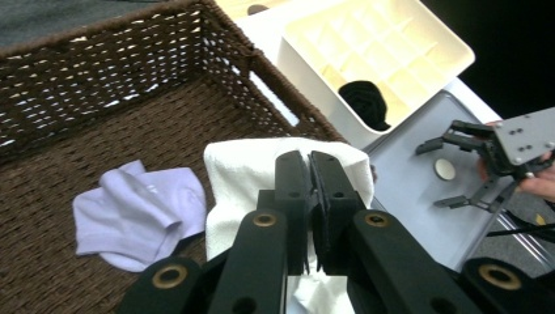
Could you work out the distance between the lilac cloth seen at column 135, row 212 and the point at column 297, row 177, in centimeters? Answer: roughly 22.2 centimeters
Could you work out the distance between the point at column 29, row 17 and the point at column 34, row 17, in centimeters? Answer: roughly 1.5 centimeters
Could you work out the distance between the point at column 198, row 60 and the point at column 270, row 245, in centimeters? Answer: roughly 36.0 centimeters
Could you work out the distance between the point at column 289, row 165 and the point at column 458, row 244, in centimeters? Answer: roughly 39.8 centimeters
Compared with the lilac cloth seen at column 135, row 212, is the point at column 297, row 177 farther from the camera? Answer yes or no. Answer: no
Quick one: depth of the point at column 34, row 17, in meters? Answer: roughly 1.067 meters
